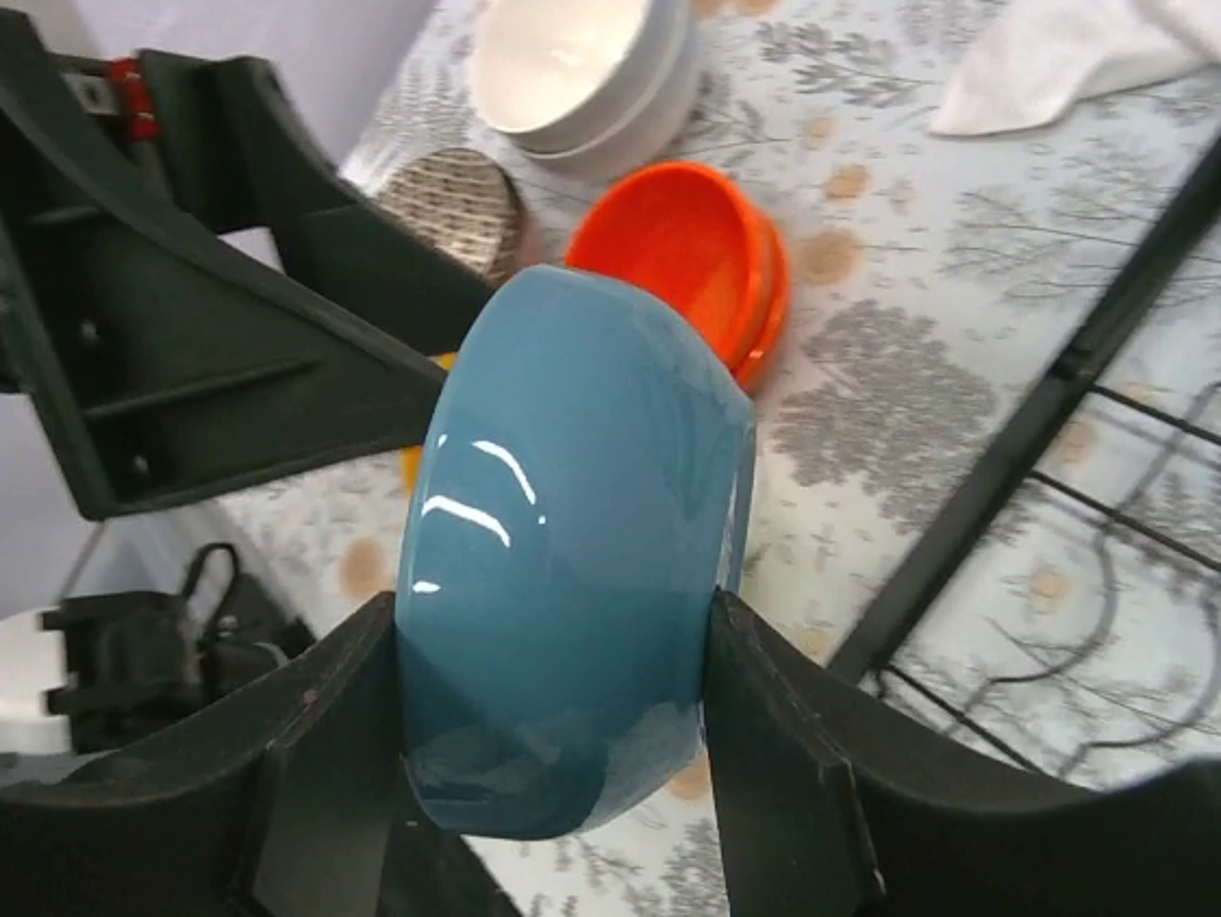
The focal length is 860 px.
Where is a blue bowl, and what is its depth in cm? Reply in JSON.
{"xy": [576, 529], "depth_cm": 12.4}
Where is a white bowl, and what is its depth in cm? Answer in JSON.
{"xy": [572, 44], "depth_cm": 41.7}
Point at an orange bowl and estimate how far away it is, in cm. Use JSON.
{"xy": [674, 231], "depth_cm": 39.8}
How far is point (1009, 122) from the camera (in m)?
0.362
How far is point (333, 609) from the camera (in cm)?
55.2
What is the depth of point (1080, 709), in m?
0.307
